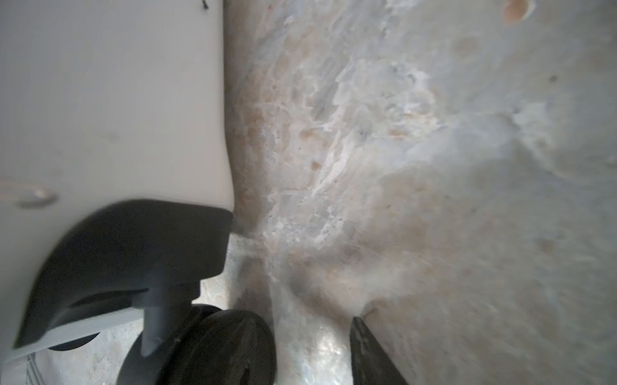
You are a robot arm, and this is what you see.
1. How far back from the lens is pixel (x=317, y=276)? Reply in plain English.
Somewhere near 0.110 metres.
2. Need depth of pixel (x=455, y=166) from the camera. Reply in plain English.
About 0.081 metres.
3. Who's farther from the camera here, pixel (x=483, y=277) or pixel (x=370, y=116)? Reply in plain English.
Pixel (x=370, y=116) is farther.
